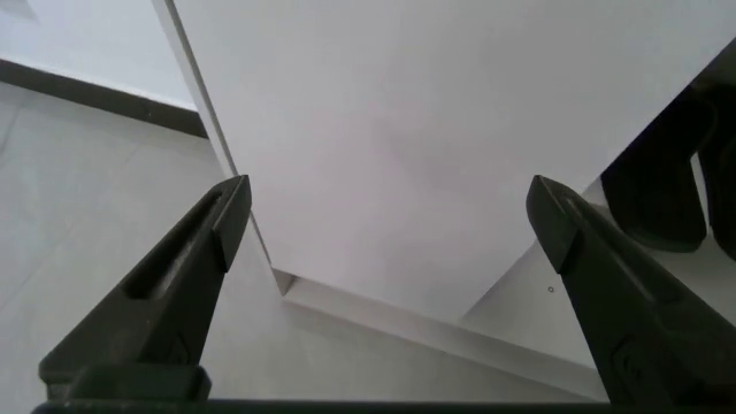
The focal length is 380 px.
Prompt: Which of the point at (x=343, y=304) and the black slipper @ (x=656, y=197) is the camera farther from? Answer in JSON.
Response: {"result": "point at (x=343, y=304)"}

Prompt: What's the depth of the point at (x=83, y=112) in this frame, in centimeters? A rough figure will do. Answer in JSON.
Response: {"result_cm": 81}

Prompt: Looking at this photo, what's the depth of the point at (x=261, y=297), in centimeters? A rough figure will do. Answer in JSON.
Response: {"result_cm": 63}

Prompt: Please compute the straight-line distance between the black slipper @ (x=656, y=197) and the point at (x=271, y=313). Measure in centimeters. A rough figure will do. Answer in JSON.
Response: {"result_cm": 54}

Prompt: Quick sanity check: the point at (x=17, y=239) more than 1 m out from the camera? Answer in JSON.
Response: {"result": false}

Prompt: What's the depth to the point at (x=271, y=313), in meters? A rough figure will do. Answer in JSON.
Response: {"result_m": 0.62}

